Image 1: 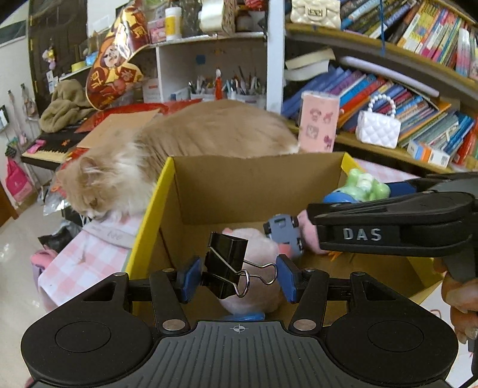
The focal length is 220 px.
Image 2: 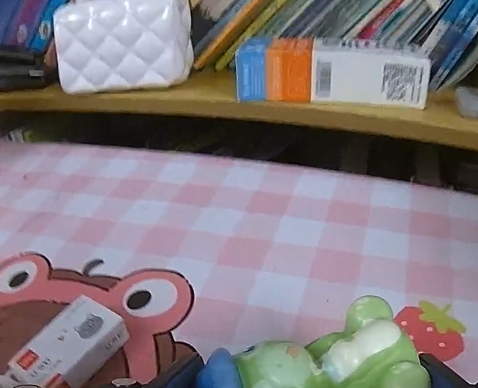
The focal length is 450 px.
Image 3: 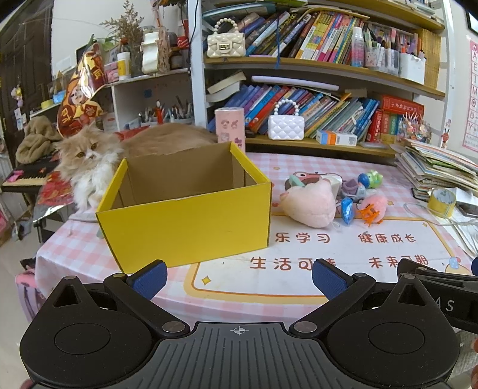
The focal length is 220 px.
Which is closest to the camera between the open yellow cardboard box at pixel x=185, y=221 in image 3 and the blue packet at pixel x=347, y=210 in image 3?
Pretty sure it's the open yellow cardboard box.

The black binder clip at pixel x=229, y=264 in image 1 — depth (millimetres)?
Looks like 125 millimeters.

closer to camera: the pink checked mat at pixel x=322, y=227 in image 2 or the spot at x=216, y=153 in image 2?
That's the pink checked mat at pixel x=322, y=227 in image 2.

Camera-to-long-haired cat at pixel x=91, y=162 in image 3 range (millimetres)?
Looks like 458 millimeters.

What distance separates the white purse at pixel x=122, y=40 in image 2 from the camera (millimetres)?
Around 363 millimeters.

